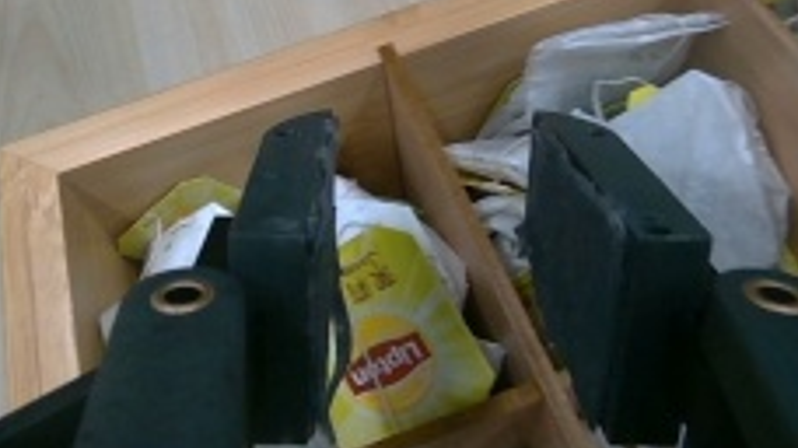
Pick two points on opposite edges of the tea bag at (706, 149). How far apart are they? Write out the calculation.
Actual span ≈ 3.9 cm
Edges: (661, 89), (783, 251)
Span in the image = √((783 - 661)² + (251 - 89)²) = 203 px
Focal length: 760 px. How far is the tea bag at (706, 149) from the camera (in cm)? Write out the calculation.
Distance from the camera = focal length · actual span / span in the image = 760 · 3.9 / 203 = 14.6 cm
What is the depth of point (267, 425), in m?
0.07
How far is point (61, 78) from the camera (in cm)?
26.0
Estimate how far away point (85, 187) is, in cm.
15.0
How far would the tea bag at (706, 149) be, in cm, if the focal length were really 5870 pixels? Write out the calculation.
Distance from the camera = focal length · actual span / span in the image = 5870 · 3.9 / 203 = 112.8 cm
